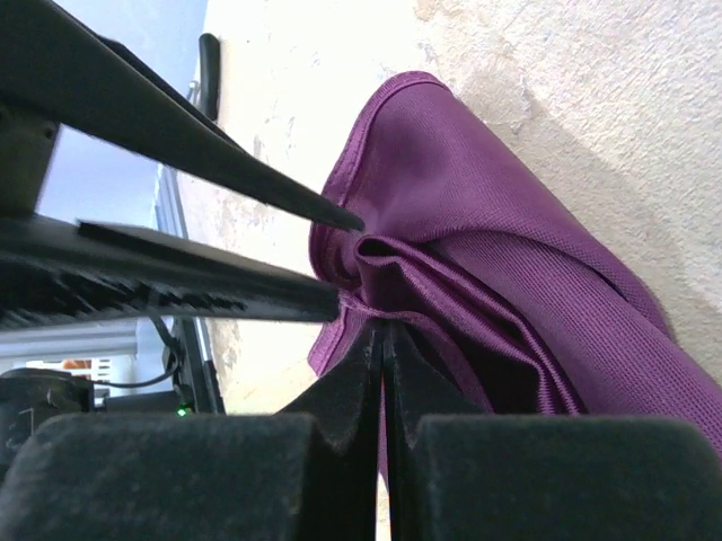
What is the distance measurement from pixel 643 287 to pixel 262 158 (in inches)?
9.01

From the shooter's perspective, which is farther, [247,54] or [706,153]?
[247,54]

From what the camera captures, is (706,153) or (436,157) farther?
(436,157)

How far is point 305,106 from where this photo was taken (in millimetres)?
231

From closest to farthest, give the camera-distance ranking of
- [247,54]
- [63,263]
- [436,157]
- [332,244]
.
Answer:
1. [63,263]
2. [436,157]
3. [332,244]
4. [247,54]

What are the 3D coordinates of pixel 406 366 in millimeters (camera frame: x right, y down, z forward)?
(10, 20, 102)

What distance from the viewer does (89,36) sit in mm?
74

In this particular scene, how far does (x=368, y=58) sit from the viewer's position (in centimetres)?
18.2

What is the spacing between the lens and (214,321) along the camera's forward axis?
369 mm

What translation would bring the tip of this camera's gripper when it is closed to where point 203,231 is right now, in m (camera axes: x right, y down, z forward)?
(-0.133, -0.049, 0.254)

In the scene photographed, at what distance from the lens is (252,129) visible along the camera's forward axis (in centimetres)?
29.6

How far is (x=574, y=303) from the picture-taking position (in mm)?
93

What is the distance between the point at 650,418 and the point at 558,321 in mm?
65

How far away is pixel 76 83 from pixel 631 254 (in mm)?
101

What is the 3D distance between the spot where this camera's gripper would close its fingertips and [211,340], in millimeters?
261

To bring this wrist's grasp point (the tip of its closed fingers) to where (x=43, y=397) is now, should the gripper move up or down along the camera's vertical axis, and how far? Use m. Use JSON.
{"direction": "down", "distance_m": 0.062}

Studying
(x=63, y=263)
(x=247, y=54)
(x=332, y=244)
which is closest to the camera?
(x=63, y=263)

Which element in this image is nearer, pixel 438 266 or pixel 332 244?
pixel 438 266

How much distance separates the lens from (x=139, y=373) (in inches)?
25.43

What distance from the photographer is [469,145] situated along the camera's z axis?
11.5cm

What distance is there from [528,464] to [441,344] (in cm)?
8.7

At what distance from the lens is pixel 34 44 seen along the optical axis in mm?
70

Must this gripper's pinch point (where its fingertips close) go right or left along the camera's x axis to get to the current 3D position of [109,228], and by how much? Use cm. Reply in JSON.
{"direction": "left", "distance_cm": 5.9}

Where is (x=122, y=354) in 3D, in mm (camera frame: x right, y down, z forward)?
(-327, 116, 686)

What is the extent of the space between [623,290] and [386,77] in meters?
0.115

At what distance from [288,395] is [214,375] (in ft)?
0.461

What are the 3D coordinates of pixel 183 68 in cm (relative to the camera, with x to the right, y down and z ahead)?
(-16.5, -18.8, 46.6)
